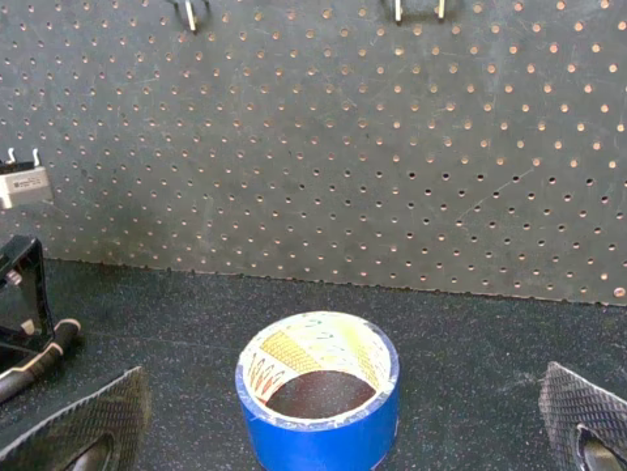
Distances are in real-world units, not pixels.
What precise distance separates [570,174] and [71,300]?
435 mm

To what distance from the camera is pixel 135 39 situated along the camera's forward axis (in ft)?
1.150

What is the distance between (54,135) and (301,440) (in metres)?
0.358

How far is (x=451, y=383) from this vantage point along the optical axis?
28.1 cm

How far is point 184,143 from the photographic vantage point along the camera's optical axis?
1.232 ft

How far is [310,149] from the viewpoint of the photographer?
1.141 ft

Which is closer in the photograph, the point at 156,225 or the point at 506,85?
the point at 506,85

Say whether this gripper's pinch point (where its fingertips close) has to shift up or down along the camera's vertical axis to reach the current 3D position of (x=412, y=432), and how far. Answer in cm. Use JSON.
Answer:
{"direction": "down", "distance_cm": 8.8}

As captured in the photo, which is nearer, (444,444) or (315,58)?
(444,444)

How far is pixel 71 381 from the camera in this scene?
319mm

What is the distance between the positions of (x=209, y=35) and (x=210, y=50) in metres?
0.010

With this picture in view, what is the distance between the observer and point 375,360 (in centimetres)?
26.4

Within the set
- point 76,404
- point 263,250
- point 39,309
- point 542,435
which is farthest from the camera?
point 263,250

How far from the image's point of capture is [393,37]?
29.8 centimetres

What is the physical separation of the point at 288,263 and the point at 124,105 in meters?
0.195

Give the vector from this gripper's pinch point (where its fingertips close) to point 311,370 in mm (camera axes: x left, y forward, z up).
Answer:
(9, 203, -64)

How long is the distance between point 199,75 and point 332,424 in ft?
0.913

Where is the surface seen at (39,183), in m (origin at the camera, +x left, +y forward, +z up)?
(0.203, 0.333, 0.038)

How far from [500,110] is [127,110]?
0.304m

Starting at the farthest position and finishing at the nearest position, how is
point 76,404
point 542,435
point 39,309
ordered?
point 39,309 → point 542,435 → point 76,404

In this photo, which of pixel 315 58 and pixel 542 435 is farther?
pixel 315 58

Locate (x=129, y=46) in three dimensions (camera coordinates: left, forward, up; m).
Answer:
(0.146, 0.353, 0.151)

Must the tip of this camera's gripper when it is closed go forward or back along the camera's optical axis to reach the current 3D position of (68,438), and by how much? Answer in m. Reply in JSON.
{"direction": "back", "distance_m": 0.026}

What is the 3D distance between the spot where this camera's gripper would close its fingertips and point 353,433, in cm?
13.8

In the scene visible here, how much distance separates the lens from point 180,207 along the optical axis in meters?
0.404

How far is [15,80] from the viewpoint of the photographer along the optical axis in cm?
39.5

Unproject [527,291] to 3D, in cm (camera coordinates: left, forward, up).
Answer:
(-18.0, 34.6, -4.7)
